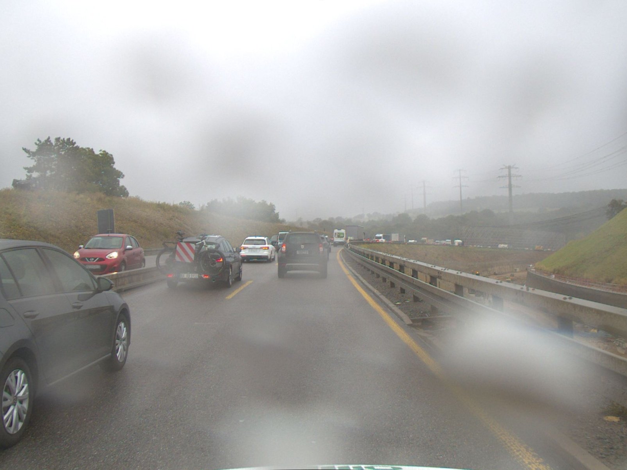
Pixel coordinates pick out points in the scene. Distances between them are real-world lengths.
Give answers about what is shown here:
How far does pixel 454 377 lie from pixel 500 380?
581mm

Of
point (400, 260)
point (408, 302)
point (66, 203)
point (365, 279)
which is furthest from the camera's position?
point (66, 203)

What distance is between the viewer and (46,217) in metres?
54.4

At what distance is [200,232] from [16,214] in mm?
38649

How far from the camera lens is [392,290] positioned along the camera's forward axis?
1692cm

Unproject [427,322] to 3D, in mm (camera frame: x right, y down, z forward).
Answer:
(2036, 1493, 11268)

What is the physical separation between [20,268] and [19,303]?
1.37ft

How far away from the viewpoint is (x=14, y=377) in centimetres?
429

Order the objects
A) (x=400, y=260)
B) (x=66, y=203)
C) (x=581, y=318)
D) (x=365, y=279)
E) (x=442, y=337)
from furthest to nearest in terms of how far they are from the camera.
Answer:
1. (x=66, y=203)
2. (x=365, y=279)
3. (x=400, y=260)
4. (x=442, y=337)
5. (x=581, y=318)

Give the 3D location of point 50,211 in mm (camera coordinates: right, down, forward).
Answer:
(-23749, -2054, 57403)

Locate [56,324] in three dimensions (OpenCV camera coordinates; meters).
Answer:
(-2.08, 0.69, 5.15)

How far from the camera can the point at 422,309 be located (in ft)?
40.2

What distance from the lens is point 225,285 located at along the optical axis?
1665cm

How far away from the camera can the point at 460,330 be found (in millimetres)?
9555

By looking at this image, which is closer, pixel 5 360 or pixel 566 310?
pixel 5 360

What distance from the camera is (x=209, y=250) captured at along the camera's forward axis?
16.7 metres

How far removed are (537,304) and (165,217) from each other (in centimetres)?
1202

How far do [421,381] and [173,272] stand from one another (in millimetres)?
10889

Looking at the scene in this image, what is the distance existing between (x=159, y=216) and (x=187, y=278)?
5.59ft

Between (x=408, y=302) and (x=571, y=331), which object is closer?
(x=571, y=331)

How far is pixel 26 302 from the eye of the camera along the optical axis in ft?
15.8

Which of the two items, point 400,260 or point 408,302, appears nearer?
point 408,302

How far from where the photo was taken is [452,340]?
880 centimetres
